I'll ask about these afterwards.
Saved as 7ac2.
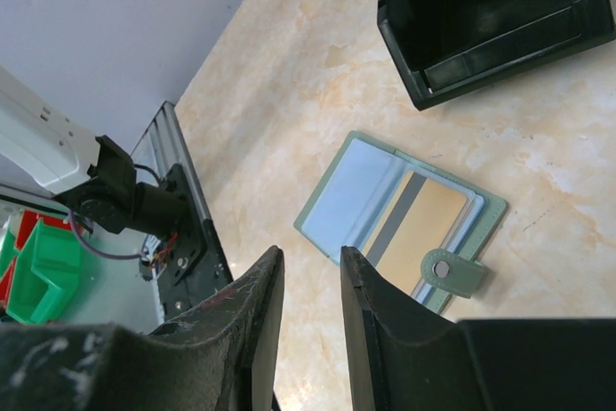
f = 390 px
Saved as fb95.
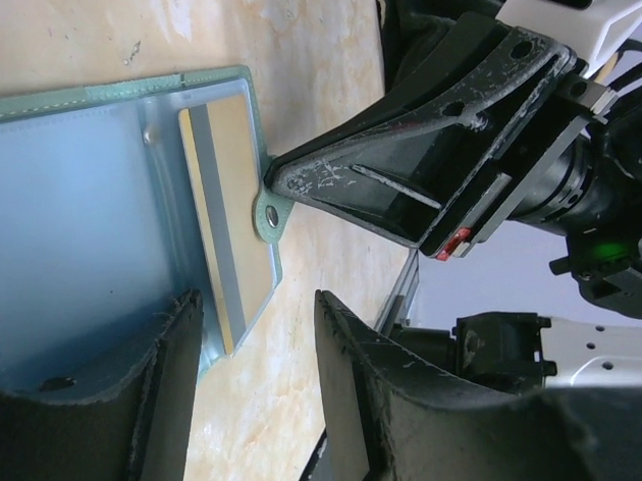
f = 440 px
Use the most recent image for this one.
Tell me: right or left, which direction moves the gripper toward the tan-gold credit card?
left
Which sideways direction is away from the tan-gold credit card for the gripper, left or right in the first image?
left
